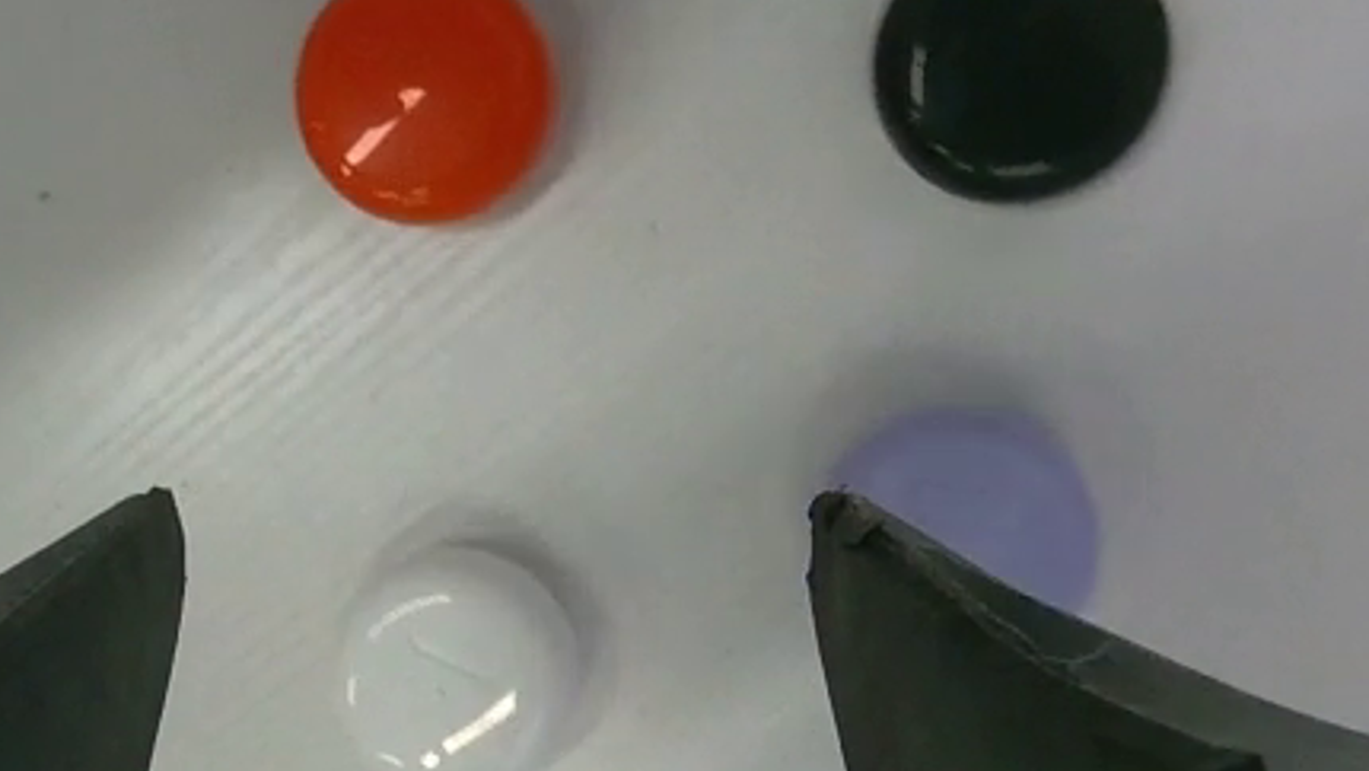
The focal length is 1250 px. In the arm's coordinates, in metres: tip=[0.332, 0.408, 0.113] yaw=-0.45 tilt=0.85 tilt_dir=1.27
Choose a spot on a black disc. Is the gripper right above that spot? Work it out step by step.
Black disc: pixel (1023, 39)
Spot straight below the gripper: (581, 435)
Error right in the picture ≈ 0.077 m
Error up in the picture ≈ 0.069 m
Picture right, in the arm's axes = (cos(yaw), sin(yaw)) = (cos(-0.45), sin(-0.45)) = (0.900, -0.435)
Picture up, in the arm's axes = (-sin(yaw), cos(yaw)) = (0.435, 0.900)
Move = error right × picture right + error up × picture up = 0.077 × (0.900, -0.435) + 0.069 × (0.435, 0.900) = (0.099, 0.029) m
Goal = tip + move = (0.332, 0.408) + (0.099, 0.029) = (0.431, 0.437) m
Distance to move = √(0.099² + 0.029²) = 0.103 m
Lined up (within 0.02 m)? 0.103 ≥ 0.02, so no
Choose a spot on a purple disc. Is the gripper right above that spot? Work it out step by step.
Purple disc: pixel (988, 482)
Spot straight below the gripper: (581, 435)
Error right in the picture ≈ 0.073 m
Error up in the picture ≈ -0.006 m
Picture right, in the arm's axes = (cos(yaw), sin(yaw)) = (cos(-0.45), sin(-0.45)) = (0.900, -0.435)
Picture up, in the arm's axes = (-sin(yaw), cos(yaw)) = (0.435, 0.900)
Move = error right × picture right + error up × picture up = 0.073 × (0.900, -0.435) + (-0.006) × (0.435, 0.900) = (0.063, -0.037) m
Goal = tip + move = (0.332, 0.408) + (0.063, -0.037) = (0.395, 0.371) m
Distance to move = √(0.063² + (-0.037)²) = 0.073 m
Lined up (within 0.02 m)? 0.073 ≥ 0.02, so no
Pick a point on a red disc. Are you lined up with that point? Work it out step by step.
Red disc: pixel (421, 68)
Spot straight below the gripper: (581, 435)
Error right in the picture ≈ -0.027 m
Error up in the picture ≈ 0.067 m
Picture right, in the arm's axes = (cos(yaw), sin(yaw)) = (cos(-0.45), sin(-0.45)) = (0.900, -0.435)
Picture up, in the arm's axes = (-sin(yaw), cos(yaw)) = (0.435, 0.900)
Move = error right × picture right + error up × picture up = -0.027 × (0.900, -0.435) + 0.067 × (0.435, 0.900) = (0.005, 0.072) m
Goal = tip + move = (0.332, 0.408) + (0.005, 0.072) = (0.337, 0.480) m
Distance to move = √(0.005² + 0.072²) = 0.072 m
Lined up (within 0.02 m)? 0.072 ≥ 0.02, so no
